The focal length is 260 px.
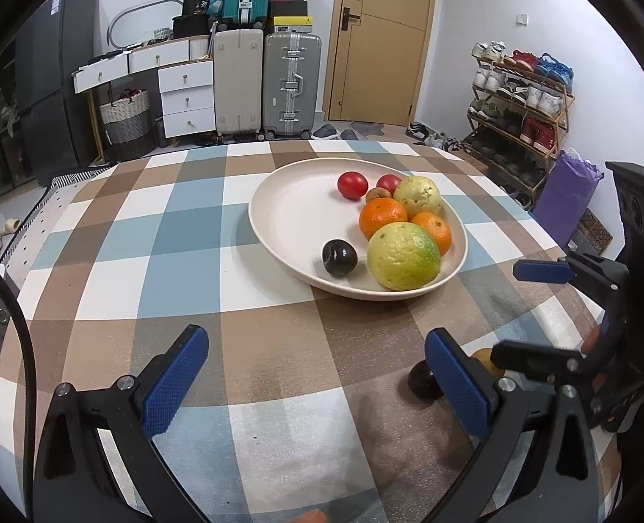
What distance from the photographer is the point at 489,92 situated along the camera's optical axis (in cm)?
107.3

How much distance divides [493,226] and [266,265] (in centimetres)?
28.0

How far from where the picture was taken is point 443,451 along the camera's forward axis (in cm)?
10.9

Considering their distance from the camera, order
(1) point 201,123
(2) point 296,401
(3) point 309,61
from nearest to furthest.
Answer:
(2) point 296,401
(3) point 309,61
(1) point 201,123

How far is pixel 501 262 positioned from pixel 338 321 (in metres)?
0.196

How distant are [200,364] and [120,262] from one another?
0.511ft

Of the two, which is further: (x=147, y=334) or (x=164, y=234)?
(x=164, y=234)

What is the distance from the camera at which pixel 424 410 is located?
129mm

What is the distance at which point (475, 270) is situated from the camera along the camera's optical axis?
0.219m

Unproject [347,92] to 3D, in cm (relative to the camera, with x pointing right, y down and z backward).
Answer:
(22.8, -144.2, -187.7)

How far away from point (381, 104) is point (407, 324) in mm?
2421

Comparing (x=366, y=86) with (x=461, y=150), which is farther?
(x=366, y=86)

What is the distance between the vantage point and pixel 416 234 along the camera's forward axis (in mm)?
161

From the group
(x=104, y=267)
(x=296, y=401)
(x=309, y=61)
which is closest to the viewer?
(x=296, y=401)

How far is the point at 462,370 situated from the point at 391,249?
0.096 metres

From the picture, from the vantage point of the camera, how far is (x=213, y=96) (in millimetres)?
1239

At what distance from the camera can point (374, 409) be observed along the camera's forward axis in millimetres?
129

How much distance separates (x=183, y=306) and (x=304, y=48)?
161.0 cm

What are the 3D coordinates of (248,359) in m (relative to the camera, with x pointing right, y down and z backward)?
(-0.044, 0.059, -0.143)

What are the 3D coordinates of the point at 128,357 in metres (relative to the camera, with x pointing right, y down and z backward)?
(-0.125, 0.064, -0.126)

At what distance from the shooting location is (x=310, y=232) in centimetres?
22.6

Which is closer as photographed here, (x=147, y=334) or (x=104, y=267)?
(x=147, y=334)

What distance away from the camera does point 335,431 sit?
119 mm
